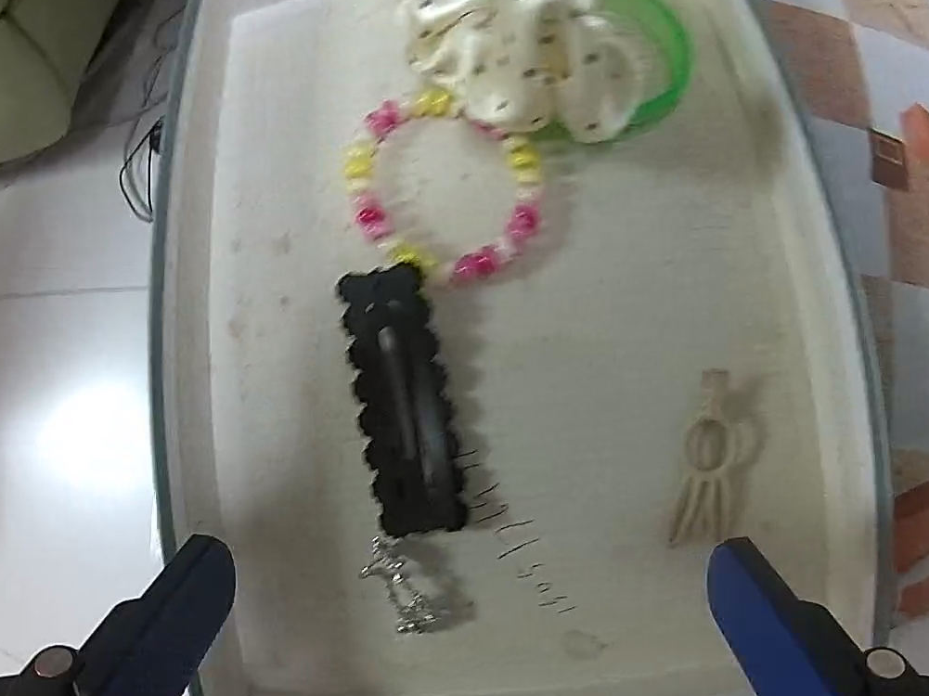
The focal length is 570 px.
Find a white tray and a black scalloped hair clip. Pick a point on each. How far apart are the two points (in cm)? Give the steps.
White tray: at (688, 251), depth ≈ 17.6 cm
Black scalloped hair clip: at (399, 384), depth ≈ 17.0 cm
Offset across the image ≈ 10.2 cm
Depth offset = 17.6 − 17.0 = 0.6 cm
Total distance = √(offset across the image² + depth offset²) = √(10.2² + 0.6²) = 10.2 cm
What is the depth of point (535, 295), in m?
0.178
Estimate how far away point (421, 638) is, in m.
0.168
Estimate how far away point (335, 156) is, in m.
0.193
